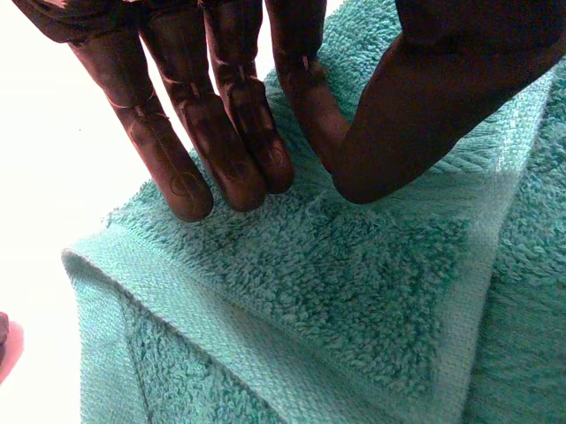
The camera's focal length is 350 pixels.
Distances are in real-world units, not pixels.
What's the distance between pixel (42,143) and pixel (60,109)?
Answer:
Approx. 0.054 meters.
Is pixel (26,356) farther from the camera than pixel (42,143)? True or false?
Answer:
False.
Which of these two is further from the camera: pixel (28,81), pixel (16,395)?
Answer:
Pixel (28,81).
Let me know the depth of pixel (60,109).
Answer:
Approx. 0.489 meters.
